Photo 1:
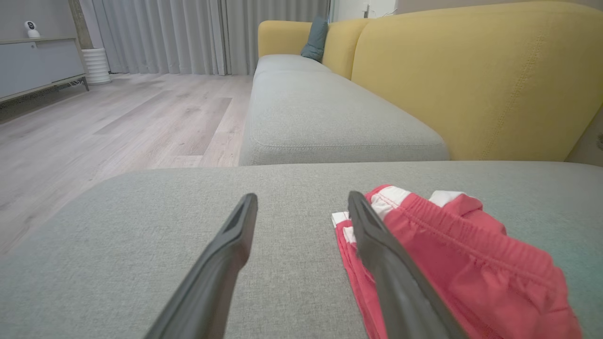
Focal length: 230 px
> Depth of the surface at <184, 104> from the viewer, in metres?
1.967
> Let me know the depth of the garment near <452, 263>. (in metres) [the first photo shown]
0.129
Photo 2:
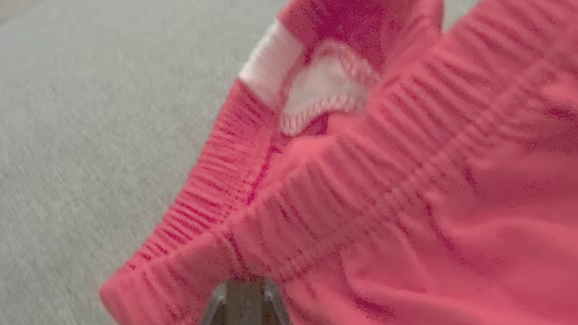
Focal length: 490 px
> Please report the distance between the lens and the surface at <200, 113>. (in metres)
0.195
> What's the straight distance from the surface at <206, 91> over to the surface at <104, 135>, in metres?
0.046
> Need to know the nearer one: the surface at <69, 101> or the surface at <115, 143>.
surface at <115, 143>
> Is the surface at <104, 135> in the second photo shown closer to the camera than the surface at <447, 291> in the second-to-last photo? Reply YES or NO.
NO
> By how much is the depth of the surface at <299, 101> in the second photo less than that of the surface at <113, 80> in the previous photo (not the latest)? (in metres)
2.588
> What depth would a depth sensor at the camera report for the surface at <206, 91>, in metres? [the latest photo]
0.205
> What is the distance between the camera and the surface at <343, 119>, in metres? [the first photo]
0.630
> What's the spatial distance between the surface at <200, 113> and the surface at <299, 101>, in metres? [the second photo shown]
0.069
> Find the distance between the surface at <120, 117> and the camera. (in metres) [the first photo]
1.615
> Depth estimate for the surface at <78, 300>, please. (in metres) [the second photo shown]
0.143
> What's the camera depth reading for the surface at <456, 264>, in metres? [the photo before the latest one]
0.127
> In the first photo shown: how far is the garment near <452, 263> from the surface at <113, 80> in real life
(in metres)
3.748
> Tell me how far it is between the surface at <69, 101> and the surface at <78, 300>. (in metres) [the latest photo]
0.117
